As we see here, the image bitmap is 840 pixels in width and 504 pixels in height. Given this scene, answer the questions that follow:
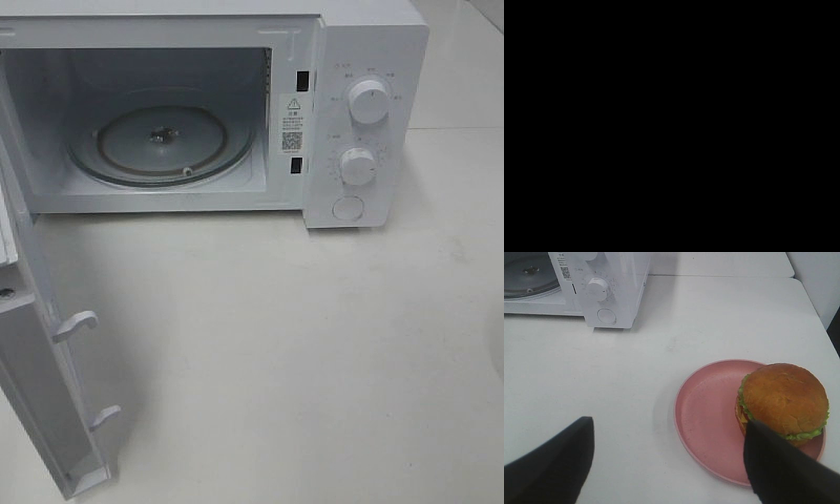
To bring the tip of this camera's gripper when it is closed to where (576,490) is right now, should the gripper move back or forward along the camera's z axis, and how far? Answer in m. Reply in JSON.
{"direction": "back", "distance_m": 0.021}

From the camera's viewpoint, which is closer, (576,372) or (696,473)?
(696,473)

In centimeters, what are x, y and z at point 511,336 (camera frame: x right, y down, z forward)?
(-32.6, -6.5, 53.9)

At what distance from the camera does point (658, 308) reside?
588 millimetres

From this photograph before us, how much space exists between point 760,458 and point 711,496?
0.243 metres

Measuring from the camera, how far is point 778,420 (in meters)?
0.291

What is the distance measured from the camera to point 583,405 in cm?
41.5

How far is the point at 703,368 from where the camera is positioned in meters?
0.422

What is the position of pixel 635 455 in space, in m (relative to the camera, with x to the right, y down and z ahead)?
(-0.050, 0.117, 0.356)

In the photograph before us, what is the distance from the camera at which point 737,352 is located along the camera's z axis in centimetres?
48.7

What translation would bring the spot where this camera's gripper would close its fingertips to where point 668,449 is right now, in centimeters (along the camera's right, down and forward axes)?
(-0.6, 7.9, 24.0)

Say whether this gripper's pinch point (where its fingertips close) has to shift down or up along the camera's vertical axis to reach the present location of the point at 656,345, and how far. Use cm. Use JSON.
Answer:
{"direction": "up", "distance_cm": 7.6}

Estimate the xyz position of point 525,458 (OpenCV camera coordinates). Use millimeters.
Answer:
(-44, 27, 80)

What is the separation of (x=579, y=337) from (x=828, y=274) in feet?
1.681

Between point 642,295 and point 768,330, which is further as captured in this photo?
point 642,295

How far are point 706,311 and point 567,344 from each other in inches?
11.72

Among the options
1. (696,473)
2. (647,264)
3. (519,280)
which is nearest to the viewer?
(696,473)

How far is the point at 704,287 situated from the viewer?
0.643 metres

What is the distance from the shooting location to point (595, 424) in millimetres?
391

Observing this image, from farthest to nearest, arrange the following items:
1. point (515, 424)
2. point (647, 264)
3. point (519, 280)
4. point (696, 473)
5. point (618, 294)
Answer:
point (647, 264) > point (519, 280) > point (618, 294) > point (515, 424) > point (696, 473)

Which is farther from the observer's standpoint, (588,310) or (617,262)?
(588,310)

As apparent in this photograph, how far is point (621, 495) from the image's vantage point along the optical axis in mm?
323

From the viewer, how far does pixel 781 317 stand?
1.807ft

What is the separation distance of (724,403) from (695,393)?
0.046 meters

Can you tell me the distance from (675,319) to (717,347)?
0.393ft

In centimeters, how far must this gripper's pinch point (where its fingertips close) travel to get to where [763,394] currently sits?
21.4

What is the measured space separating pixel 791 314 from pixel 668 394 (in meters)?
0.331
